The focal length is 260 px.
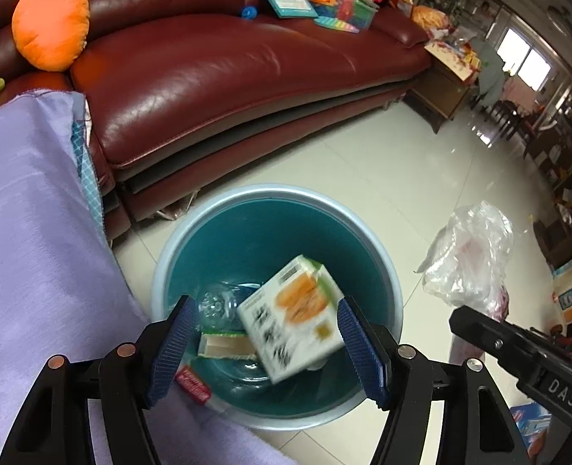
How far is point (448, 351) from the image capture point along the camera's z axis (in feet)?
2.229

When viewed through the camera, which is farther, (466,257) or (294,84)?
(294,84)

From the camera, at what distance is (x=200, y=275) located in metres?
0.254

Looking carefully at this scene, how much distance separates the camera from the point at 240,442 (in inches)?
5.71

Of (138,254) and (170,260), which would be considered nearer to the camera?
(170,260)

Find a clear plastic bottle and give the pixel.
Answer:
[218,305]

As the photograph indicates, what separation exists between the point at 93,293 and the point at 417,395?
0.570 feet

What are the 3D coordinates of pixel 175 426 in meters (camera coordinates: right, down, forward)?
(-0.060, 0.109, 0.104)

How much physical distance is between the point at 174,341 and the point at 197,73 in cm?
44.6

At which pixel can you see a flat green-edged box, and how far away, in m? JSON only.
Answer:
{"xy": [226, 343], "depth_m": 0.255}

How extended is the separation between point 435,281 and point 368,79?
0.830 m

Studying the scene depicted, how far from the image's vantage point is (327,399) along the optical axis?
18.8cm

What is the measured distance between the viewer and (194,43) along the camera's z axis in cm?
41.9

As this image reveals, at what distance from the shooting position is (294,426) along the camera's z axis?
0.151m

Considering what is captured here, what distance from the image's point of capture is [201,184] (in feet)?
1.908

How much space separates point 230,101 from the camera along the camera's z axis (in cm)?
41.9

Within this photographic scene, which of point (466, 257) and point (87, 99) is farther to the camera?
point (87, 99)

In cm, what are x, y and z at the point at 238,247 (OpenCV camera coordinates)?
(-5.3, 1.7, 28.3)

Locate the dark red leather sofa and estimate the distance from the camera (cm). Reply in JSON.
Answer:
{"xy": [209, 61], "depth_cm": 38.6}

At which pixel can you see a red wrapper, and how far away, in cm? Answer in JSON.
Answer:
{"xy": [193, 385], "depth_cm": 15.0}

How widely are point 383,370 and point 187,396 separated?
5.67 inches

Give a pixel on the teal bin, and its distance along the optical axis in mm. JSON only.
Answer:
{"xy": [380, 257], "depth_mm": 248}

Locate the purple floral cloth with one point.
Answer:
[18, 257]
